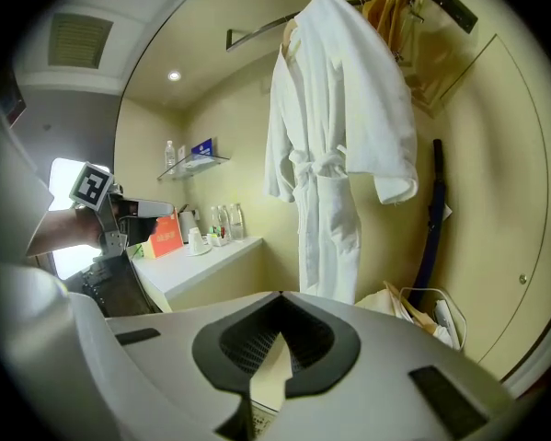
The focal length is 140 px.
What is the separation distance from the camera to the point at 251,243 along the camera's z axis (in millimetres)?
721

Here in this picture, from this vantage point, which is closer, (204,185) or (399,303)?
(399,303)

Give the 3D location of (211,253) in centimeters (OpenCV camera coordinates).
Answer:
(-30.9, 15.9, 63.1)

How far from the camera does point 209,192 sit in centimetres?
94.5

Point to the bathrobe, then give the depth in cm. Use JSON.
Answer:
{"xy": [332, 157], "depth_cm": 25.4}

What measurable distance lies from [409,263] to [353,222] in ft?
1.790

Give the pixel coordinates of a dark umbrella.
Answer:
(433,213)

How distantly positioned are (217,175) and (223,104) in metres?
0.496

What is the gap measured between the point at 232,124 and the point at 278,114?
1.462ft

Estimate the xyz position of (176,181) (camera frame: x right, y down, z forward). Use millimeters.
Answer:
(-825, -316, 1002)

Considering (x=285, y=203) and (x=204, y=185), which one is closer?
(x=285, y=203)

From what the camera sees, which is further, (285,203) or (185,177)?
(185,177)

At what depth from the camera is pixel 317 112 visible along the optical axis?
253 millimetres

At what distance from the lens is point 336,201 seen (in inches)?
9.83

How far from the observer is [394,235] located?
1.605 feet

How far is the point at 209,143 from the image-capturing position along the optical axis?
0.795 metres

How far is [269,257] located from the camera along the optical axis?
0.817 metres

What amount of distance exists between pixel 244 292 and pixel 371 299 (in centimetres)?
57.3

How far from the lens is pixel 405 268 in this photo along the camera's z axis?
18.97 inches
